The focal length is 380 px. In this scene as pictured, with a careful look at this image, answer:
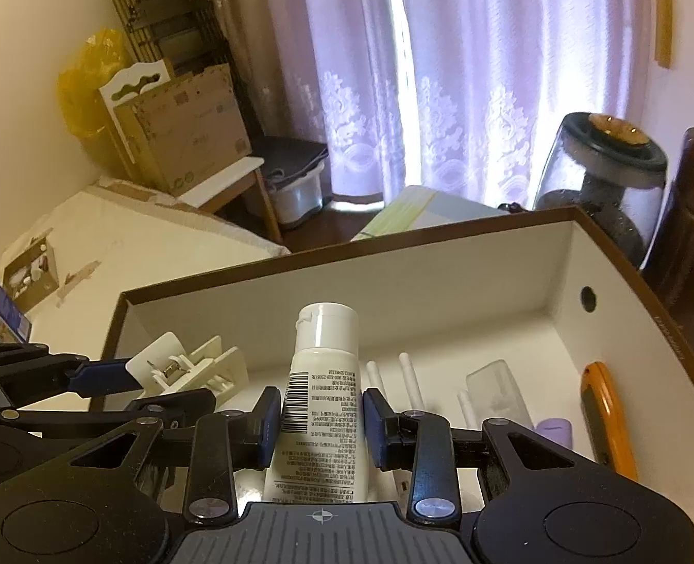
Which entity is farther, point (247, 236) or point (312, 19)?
point (312, 19)

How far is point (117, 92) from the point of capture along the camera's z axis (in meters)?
1.209

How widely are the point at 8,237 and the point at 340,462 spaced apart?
1920 mm

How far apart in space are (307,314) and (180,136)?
133.2cm

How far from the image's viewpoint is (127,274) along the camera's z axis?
3.028 feet

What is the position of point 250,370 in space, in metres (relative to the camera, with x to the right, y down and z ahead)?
(-0.080, 0.073, 0.307)

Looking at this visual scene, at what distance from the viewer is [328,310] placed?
0.152m

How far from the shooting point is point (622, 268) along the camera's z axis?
0.688 ft

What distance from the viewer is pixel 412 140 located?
1.402 metres

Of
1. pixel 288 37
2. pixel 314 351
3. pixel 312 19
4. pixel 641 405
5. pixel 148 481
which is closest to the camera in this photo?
pixel 148 481

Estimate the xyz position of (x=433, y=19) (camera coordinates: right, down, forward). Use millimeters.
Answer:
(298, -870, 1043)

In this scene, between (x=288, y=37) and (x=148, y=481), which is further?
(x=288, y=37)

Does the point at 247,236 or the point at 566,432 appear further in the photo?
the point at 247,236

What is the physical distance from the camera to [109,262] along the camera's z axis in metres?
0.988

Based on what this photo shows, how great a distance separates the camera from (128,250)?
3.331 ft

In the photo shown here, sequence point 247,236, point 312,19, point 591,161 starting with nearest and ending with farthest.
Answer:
point 591,161 → point 247,236 → point 312,19

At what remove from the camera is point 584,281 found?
258 mm

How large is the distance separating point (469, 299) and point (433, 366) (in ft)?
0.202

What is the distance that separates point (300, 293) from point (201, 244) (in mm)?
782

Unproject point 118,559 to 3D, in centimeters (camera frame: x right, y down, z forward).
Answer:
(-3.1, 3.9, 3.6)

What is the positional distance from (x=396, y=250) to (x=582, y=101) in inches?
44.50

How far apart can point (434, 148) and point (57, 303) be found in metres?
1.387

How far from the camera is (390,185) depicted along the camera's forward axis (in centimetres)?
160.8
